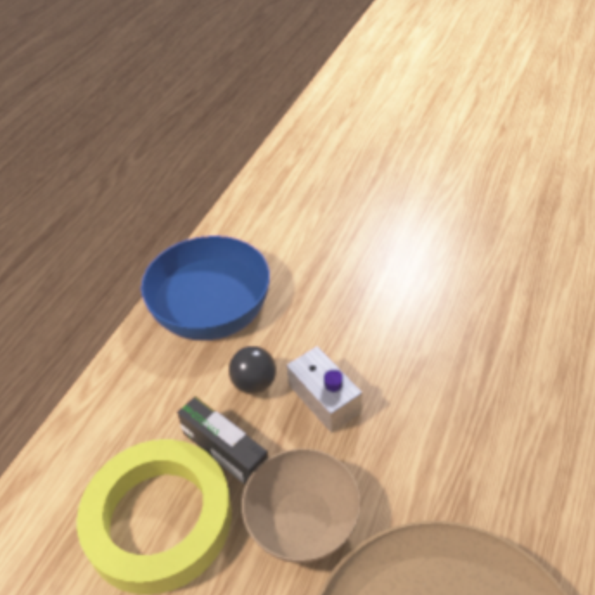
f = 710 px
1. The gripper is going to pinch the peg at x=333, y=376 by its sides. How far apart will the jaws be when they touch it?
~1.7cm
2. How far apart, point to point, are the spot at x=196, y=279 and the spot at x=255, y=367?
~16.4cm
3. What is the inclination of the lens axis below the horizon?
~47 degrees
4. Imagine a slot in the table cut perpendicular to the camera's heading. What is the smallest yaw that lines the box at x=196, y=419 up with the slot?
~41 degrees
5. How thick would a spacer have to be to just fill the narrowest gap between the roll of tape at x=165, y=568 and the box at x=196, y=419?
~0.7cm
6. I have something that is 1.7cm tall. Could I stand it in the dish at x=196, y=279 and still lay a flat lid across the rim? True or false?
true
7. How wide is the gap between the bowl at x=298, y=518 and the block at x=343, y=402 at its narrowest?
~3.4cm
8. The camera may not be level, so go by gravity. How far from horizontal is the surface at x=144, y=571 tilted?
~2 degrees
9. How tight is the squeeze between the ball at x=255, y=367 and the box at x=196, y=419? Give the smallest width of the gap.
~3.4cm
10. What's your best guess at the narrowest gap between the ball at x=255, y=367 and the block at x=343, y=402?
~0.9cm
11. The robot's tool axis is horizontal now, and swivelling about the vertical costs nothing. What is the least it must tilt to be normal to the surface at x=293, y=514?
~90 degrees
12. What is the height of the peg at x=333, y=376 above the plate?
~1.0cm
